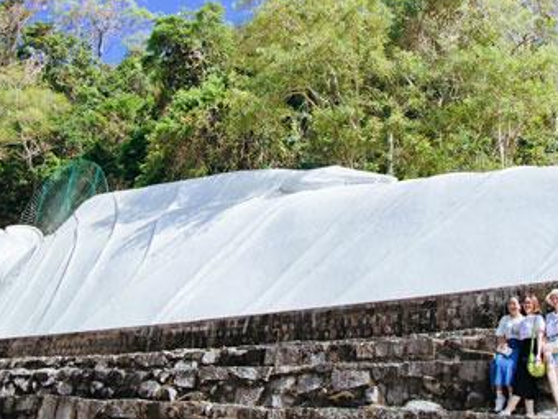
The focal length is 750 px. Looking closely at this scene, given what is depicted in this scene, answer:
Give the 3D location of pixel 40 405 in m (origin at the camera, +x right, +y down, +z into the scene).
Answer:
(-1.17, 0.95, 3.87)

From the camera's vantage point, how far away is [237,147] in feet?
46.3

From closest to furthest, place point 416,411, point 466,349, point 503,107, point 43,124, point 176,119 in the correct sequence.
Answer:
1. point 416,411
2. point 466,349
3. point 503,107
4. point 176,119
5. point 43,124

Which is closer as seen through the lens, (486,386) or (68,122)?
(486,386)

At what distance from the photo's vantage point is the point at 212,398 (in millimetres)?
3667

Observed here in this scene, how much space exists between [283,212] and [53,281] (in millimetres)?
2847

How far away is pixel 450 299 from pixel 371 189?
3073 millimetres

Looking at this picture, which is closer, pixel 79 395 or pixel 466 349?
pixel 466 349

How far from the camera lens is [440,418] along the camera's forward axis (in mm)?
2323

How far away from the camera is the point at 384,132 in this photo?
1138cm

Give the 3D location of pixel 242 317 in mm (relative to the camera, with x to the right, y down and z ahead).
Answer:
(-200, 595, 4240)

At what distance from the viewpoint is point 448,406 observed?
2768 millimetres

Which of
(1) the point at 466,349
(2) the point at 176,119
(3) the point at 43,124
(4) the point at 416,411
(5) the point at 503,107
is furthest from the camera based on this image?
(3) the point at 43,124

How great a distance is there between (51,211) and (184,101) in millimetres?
5591

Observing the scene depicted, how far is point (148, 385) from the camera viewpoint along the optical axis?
3.90 meters

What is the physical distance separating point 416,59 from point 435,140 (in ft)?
4.56

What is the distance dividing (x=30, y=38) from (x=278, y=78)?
39.5 ft

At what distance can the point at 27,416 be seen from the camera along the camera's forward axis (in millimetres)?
3909

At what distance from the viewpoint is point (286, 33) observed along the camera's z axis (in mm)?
12009

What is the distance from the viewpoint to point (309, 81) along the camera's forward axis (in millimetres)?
11622

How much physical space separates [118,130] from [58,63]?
3.98m

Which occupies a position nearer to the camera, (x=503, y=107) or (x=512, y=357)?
(x=512, y=357)

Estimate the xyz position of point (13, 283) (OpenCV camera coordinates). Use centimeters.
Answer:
(-298, 82, 880)
